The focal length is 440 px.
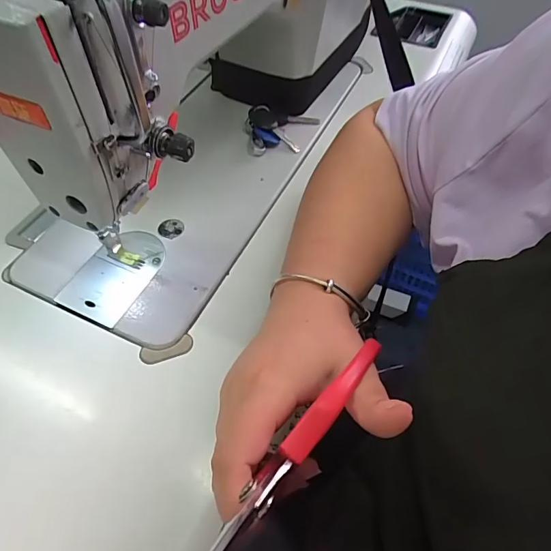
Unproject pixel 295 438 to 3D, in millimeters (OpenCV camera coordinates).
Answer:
(9, 72, 193)

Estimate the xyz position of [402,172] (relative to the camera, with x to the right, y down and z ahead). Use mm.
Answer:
(97, -79, 333)

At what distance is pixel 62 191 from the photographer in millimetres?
301

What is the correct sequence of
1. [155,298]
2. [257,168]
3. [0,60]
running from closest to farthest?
[0,60], [155,298], [257,168]

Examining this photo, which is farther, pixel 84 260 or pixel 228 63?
pixel 228 63

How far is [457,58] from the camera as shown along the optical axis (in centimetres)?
63.3

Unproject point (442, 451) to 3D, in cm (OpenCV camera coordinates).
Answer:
(9.2, 9.7, 24.2)

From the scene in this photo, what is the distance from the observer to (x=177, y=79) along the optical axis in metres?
0.356

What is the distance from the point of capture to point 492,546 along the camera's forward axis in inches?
8.18

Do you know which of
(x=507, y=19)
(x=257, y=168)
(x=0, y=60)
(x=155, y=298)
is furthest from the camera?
(x=507, y=19)

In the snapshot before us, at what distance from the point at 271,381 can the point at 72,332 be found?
0.709 feet

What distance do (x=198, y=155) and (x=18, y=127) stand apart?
0.210 m

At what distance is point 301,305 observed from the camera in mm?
266

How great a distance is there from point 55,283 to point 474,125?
0.351 metres

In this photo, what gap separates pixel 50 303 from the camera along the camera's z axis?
0.372 metres

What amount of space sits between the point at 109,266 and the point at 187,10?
21.8 centimetres

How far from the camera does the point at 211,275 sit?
0.390 meters

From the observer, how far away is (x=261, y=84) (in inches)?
19.99

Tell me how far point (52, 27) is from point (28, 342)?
240 millimetres

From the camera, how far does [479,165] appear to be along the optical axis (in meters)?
0.261

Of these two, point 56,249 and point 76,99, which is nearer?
point 76,99

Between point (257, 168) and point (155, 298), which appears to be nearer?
point (155, 298)

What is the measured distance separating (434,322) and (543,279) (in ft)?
0.243
